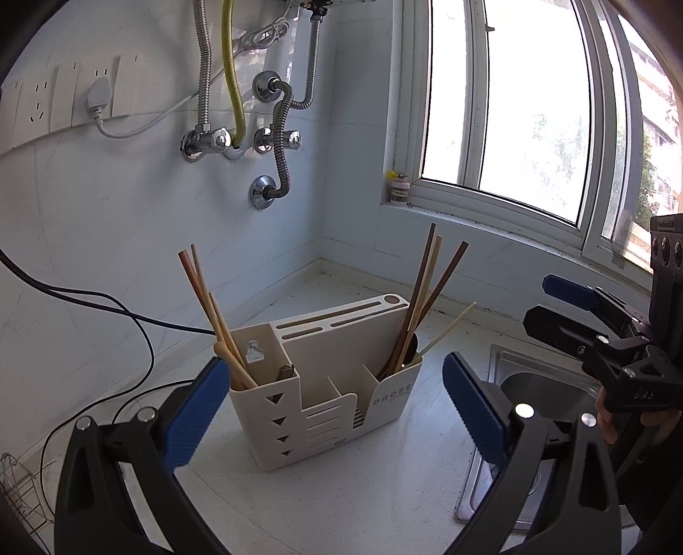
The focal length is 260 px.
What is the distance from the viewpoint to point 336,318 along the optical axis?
269 mm

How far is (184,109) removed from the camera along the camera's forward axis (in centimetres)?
26.0

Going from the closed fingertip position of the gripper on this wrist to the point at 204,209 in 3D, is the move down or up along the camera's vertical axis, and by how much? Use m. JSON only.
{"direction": "up", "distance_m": 0.156}

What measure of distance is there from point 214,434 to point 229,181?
392 mm

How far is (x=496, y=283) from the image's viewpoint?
0.51m

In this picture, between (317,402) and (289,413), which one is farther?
(317,402)

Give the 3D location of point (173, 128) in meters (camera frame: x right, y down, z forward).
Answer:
(-0.225, -0.218, 0.261)

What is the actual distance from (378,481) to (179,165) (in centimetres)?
49.9

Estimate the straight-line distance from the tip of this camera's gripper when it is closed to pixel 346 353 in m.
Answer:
0.15

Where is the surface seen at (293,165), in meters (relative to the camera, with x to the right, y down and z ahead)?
(-0.091, -0.254, 0.507)

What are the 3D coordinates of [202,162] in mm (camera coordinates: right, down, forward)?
(-203, -189, 328)

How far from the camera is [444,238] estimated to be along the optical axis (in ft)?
1.77

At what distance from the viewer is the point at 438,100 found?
1.604 ft

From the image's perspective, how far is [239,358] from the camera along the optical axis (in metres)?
0.24

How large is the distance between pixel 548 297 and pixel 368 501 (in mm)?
539

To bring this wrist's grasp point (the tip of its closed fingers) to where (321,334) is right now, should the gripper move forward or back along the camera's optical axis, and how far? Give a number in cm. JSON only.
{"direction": "forward", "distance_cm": 11.8}

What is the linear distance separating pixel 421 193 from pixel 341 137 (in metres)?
0.24

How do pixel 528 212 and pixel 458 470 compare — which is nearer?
pixel 458 470

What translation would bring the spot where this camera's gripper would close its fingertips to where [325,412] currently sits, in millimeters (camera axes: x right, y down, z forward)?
(-10, 91, 108)

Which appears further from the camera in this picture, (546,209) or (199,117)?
(546,209)

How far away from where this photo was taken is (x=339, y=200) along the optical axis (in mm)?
636

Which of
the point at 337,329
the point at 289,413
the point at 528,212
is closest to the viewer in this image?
the point at 289,413

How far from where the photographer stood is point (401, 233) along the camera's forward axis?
1.934ft

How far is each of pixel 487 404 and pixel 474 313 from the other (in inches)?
21.85

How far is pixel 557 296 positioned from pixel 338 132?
576mm

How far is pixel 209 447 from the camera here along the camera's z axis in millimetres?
273

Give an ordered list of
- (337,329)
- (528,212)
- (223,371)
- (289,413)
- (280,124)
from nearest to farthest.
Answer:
1. (223,371)
2. (289,413)
3. (337,329)
4. (280,124)
5. (528,212)
